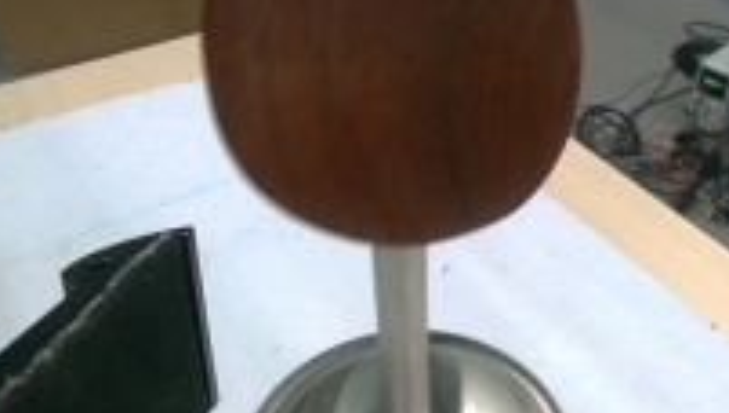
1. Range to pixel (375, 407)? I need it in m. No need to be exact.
0.37 m
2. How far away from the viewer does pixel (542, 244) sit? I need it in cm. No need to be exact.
45 cm
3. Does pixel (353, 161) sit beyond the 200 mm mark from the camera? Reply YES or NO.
NO
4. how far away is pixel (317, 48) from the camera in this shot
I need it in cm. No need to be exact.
15 cm
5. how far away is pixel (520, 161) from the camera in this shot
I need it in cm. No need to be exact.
17 cm
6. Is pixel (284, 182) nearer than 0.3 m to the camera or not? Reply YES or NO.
YES
